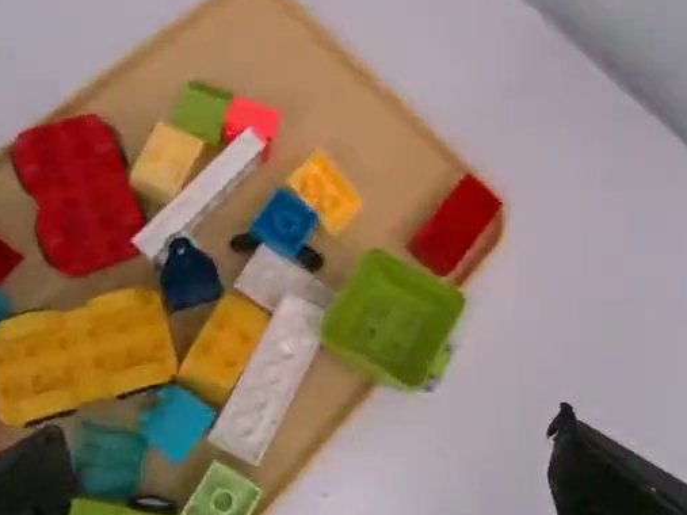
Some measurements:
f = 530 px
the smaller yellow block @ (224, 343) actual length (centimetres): 5.9
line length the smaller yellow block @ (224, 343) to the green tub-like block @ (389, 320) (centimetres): 9.8
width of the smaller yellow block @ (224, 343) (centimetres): 3.2
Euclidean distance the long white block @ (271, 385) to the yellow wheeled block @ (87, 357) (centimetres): 10.3
